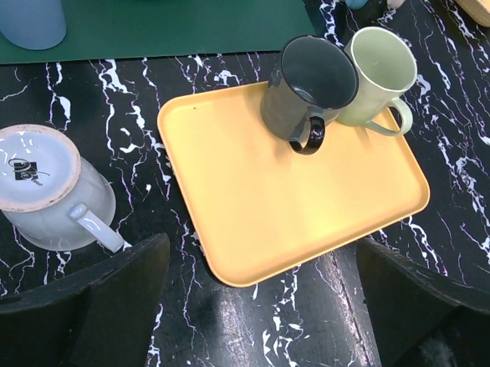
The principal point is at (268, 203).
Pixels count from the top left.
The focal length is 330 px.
Q1. What would the camera-frame (x right, y down, z forward) coordinates of the dark grey mug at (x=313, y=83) be, in meters, if you shifted the origin to the gripper's fingertips?
A1. 0.055, -0.164, 0.240

Q2. With x right, y down, z forward as the camera axes, give the position of the handle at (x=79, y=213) relative to the gripper's fingertips in meters.
A2. -0.143, -0.012, 0.097

